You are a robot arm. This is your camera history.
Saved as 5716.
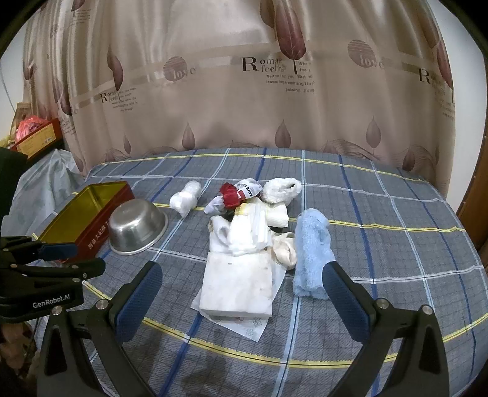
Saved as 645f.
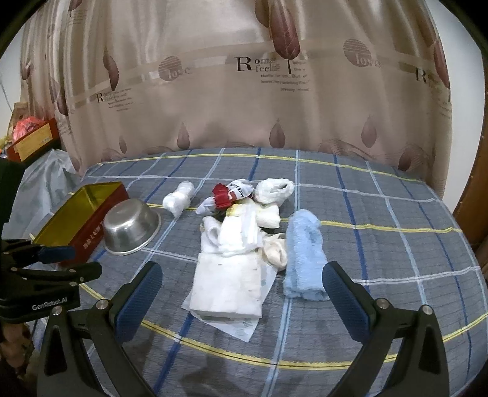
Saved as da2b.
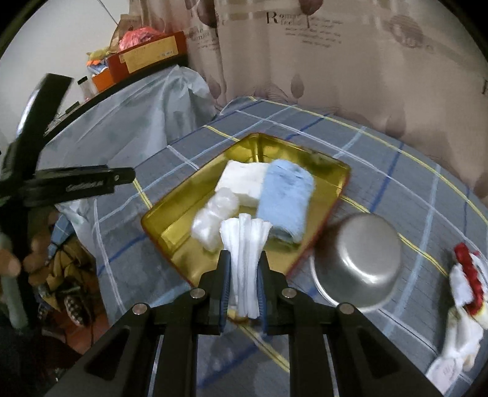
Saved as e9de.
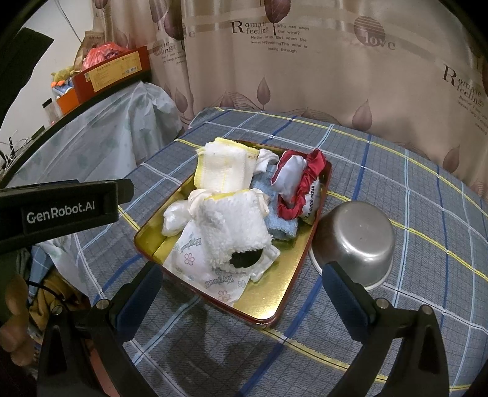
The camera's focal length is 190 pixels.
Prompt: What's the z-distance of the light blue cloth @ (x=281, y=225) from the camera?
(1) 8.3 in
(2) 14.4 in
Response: 1

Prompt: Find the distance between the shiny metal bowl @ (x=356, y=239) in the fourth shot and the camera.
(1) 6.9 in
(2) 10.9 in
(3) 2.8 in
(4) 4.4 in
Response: 1

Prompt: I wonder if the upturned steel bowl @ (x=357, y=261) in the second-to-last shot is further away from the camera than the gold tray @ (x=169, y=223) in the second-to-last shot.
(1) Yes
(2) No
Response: 2

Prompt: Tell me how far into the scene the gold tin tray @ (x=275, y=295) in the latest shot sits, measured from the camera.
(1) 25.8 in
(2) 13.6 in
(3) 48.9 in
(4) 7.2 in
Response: 4

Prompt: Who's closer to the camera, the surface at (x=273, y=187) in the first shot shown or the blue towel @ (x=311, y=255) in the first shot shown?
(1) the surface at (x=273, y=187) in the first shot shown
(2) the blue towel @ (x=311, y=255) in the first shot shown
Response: 2

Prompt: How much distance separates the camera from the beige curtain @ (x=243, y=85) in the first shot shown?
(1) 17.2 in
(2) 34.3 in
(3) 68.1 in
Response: 1

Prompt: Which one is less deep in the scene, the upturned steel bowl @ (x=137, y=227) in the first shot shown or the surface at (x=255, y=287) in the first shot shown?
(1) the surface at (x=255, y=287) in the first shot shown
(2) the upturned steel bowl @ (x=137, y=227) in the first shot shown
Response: 1

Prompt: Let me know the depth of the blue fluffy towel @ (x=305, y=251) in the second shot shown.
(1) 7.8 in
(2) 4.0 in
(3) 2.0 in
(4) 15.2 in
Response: 1

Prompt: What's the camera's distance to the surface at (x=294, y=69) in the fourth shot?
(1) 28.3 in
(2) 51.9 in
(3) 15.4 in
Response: 3

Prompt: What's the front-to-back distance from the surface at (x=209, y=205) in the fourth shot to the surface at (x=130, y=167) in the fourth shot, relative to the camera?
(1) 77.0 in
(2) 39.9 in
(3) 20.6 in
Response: 3

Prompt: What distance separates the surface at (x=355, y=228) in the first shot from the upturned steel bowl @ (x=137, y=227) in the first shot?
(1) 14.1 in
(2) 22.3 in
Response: 1

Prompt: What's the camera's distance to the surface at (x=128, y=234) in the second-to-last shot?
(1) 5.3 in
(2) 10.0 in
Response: 2

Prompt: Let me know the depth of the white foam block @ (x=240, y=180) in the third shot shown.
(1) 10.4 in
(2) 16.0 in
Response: 1

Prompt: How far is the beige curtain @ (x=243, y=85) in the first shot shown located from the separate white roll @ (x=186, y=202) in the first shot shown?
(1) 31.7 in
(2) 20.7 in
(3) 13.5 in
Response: 3

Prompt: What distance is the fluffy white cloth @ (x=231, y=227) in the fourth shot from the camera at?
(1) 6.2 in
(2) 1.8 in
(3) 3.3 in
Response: 1

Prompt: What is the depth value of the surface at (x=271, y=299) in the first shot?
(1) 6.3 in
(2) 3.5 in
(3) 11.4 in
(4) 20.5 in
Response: 1

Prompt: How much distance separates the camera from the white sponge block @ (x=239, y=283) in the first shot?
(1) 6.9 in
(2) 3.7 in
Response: 1

